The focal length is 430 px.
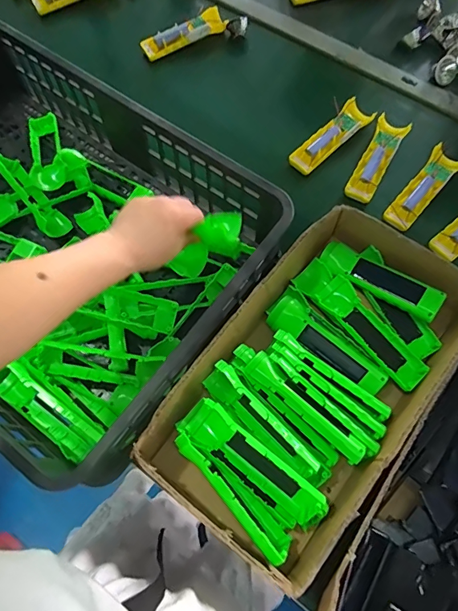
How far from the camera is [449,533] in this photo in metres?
0.472

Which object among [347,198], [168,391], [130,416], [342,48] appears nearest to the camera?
[130,416]

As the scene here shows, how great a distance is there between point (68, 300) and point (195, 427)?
0.210 m

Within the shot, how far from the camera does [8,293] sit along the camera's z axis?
13.06 inches

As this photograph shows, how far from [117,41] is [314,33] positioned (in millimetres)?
446

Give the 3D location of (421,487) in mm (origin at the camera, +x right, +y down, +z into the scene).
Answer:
(221, 208, 492)

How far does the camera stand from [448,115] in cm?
77.1

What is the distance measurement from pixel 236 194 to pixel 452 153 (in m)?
0.496

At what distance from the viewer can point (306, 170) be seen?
69.9 centimetres

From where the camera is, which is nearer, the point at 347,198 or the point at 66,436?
the point at 66,436

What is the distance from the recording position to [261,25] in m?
0.820

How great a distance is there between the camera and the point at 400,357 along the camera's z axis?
550mm

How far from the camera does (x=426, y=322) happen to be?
552 millimetres

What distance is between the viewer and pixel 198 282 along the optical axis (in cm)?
59.3

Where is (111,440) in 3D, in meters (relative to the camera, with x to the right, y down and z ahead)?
(-0.113, 0.130, 0.413)

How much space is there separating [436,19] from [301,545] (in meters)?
0.957

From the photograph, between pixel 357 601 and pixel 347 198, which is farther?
pixel 347 198

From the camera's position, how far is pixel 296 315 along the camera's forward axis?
21.85 inches

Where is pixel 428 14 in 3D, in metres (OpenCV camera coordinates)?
(0.397, -0.579, 0.853)

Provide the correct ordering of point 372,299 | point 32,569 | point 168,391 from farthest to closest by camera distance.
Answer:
point 372,299 > point 168,391 > point 32,569

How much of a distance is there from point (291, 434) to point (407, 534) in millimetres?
175

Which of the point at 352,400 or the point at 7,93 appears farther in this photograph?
the point at 7,93

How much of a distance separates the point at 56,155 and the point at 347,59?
22.20 inches
